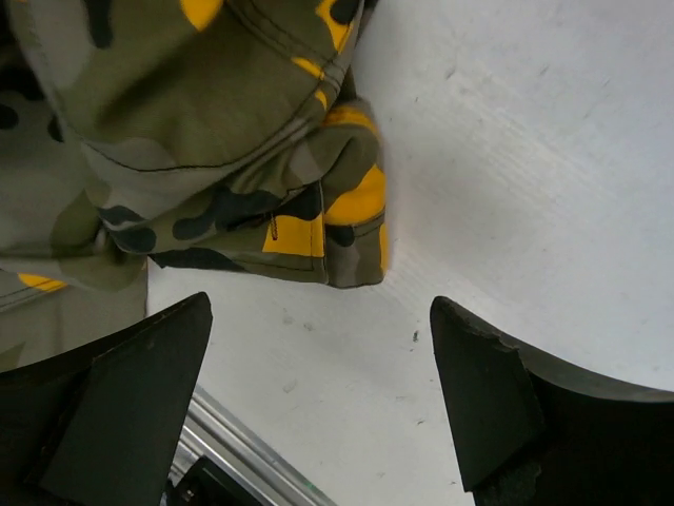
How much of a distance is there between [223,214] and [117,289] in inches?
4.83

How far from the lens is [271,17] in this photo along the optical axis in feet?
0.528

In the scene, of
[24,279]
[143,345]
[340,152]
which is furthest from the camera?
[24,279]

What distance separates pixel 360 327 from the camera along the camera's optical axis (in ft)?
0.901

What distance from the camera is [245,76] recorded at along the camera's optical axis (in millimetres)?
161

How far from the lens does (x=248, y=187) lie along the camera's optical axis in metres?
0.183

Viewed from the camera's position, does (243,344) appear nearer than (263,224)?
No

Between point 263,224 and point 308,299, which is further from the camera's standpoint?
point 308,299

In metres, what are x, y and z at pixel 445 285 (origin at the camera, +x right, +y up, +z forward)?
(0.066, -0.016, 0.251)

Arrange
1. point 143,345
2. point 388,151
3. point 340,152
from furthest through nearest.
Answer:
point 388,151 > point 340,152 > point 143,345

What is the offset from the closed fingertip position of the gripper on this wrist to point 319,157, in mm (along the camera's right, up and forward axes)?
(-2, 63, 41)

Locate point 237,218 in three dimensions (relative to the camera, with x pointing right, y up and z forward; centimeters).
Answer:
(-4.9, 2.0, 20.1)

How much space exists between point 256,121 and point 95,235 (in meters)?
0.139

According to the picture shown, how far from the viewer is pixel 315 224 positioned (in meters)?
0.206

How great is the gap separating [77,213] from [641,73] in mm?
301

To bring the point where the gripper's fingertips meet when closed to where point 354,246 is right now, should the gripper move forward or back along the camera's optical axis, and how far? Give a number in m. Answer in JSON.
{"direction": "forward", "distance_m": 0.073}

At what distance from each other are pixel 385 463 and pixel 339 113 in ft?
0.793

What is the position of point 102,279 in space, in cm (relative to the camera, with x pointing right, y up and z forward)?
(-14.7, -1.3, 25.6)

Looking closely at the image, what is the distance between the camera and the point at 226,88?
158mm

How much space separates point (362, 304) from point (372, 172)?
9.6 cm

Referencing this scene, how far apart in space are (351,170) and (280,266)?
0.068 m

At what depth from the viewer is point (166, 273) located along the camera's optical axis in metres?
0.307

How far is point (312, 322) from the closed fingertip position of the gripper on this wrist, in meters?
0.137

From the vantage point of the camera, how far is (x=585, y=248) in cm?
22.4

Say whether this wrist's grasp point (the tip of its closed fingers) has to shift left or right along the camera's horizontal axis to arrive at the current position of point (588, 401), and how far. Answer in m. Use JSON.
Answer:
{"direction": "right", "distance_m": 0.042}

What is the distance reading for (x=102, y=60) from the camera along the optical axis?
0.126 m

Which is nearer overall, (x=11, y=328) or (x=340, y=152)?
(x=340, y=152)
